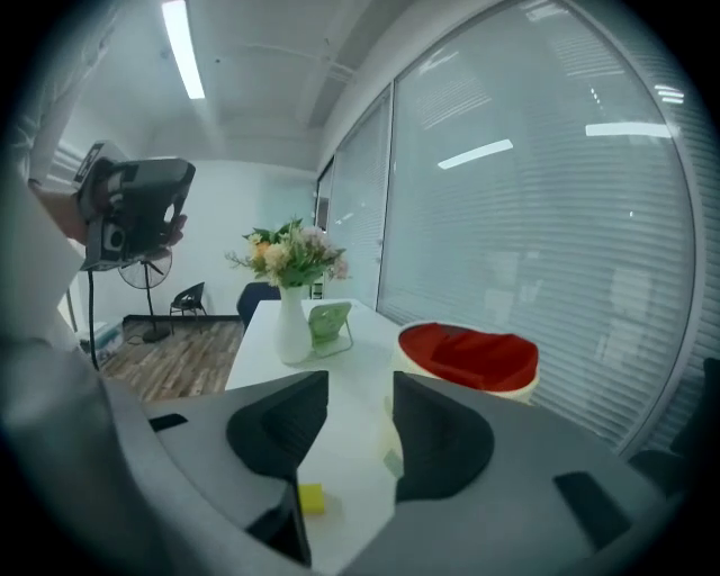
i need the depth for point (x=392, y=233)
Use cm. 83.6 cm
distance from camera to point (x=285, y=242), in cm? 33.8 cm
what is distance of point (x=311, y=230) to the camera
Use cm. 37.0 cm
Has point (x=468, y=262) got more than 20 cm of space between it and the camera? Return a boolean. True
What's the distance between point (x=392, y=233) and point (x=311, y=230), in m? 0.561 m
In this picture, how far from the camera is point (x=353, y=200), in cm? 121.4 cm
